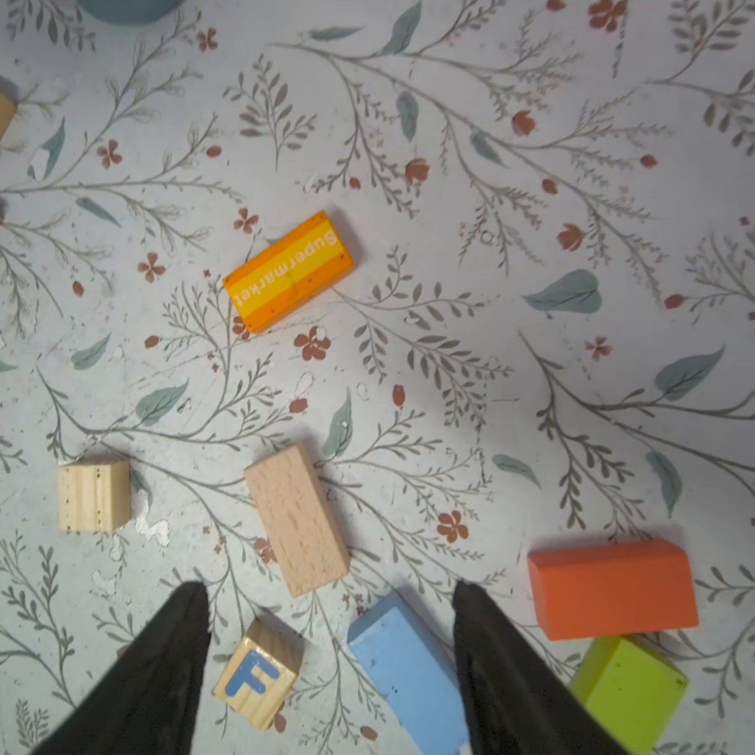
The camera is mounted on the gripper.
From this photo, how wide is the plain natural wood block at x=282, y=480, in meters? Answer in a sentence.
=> To fit around the plain natural wood block at x=282, y=480, the fingers should spread 0.031 m.
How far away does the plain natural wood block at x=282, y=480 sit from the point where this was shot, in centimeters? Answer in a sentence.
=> From where the picture was taken, the plain natural wood block at x=282, y=480 is about 19.6 cm away.
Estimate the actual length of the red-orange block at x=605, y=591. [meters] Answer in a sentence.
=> Taking its longest dimension, the red-orange block at x=605, y=591 measures about 0.063 m.
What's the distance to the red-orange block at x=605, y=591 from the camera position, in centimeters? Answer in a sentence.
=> The distance between the lens and the red-orange block at x=605, y=591 is 17.8 cm.
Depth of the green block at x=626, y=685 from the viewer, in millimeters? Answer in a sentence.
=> The green block at x=626, y=685 appears at a camera distance of 176 mm.
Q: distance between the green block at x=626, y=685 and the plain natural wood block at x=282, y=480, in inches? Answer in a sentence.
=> The direct distance between the green block at x=626, y=685 and the plain natural wood block at x=282, y=480 works out to 6.5 in.
